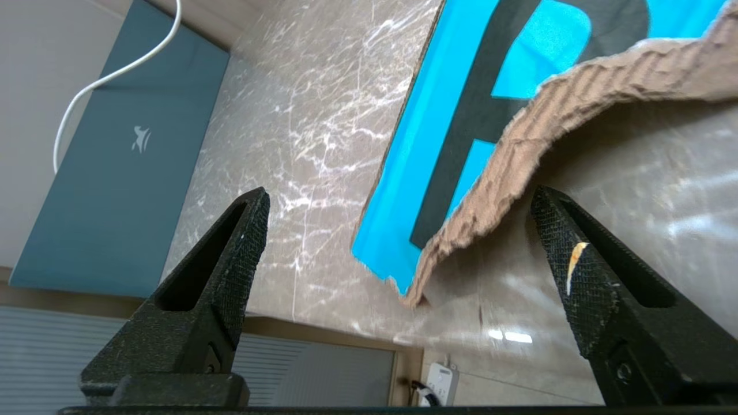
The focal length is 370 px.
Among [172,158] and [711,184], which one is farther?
[172,158]

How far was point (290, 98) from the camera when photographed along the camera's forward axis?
35.7 centimetres

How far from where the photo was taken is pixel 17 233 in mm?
572

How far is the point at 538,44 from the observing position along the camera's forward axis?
0.477 feet

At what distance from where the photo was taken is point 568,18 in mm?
138

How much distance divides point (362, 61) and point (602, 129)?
183mm

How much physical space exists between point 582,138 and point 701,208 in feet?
0.133

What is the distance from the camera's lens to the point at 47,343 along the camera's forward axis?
2.006 ft

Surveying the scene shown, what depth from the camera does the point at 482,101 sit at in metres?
0.157

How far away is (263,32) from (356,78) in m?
0.338

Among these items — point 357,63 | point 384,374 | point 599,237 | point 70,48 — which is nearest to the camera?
point 599,237

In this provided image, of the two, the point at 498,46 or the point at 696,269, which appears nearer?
the point at 696,269

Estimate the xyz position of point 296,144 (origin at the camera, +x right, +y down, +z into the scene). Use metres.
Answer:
(-0.065, -0.055, 0.316)

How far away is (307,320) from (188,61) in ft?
2.145

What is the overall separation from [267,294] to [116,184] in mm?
492

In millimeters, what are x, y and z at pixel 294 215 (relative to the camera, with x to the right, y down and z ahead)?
(-58, 5, 279)

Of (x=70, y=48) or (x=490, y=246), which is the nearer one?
(x=490, y=246)

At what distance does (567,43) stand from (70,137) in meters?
0.777

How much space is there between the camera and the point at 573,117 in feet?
0.339

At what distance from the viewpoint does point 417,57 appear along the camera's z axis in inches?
8.14

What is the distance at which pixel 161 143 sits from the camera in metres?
0.662

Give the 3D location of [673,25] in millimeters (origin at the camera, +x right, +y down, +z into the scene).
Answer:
(90, -55, 109)

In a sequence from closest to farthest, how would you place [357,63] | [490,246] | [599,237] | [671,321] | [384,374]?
[671,321]
[599,237]
[490,246]
[357,63]
[384,374]
